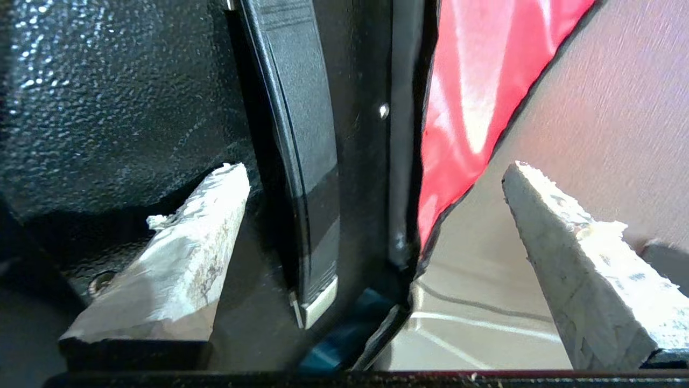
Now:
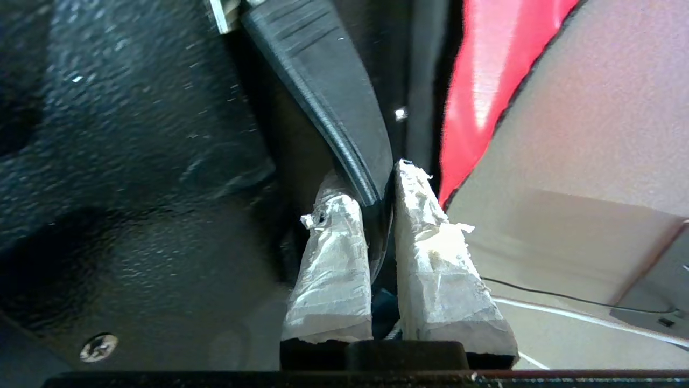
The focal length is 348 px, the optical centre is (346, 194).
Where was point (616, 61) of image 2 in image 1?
[666, 83]
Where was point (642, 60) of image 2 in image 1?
out of view
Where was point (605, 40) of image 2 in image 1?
[656, 61]
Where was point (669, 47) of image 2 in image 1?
out of view
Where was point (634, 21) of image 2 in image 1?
out of view
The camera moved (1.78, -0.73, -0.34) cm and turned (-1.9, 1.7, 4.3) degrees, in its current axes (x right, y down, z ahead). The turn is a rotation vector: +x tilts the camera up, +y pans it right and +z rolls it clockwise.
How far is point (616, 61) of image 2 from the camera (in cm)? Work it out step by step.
Same point in image 1: (666, 83)
Lens distortion: small
Without the rotation = (666, 83) rotated by (1.9, -1.7, -4.3) degrees = (642, 50)
Disparity in x = 642 - 616 = 26 px
Pixels from centre = 642 - 346 = 296 px
Depth = (focal length · move right - pixels from centre · move ahead) / disparity = (348 · 1.78 - 296 · (-0.34)) / 26 = (619.44 - (-100.64)) / 26 = 720.08 / 26 = 27.7 cm
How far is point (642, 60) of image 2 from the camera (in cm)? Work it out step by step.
Same point in image 1: out of view, so can't triangulate
Depth by eye ≈ 27.1 cm
